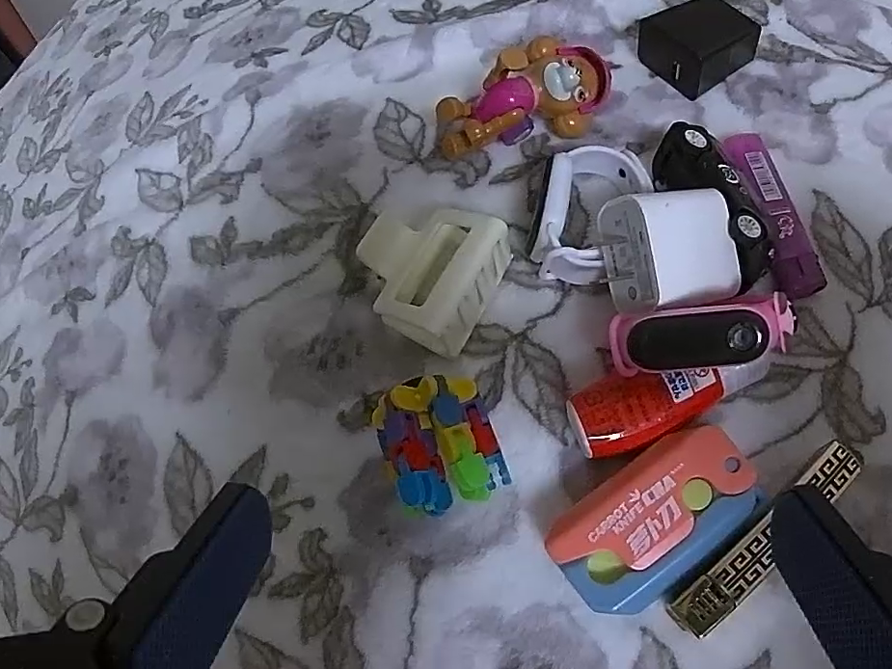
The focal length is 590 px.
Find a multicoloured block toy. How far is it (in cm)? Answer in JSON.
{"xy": [431, 420], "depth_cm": 18.7}
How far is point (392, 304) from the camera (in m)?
0.216
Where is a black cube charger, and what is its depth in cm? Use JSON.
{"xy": [699, 41], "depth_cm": 24.8}
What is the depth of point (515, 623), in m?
0.184
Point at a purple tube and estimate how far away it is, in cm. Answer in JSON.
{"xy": [796, 268], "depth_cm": 21.6}
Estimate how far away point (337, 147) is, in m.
0.282
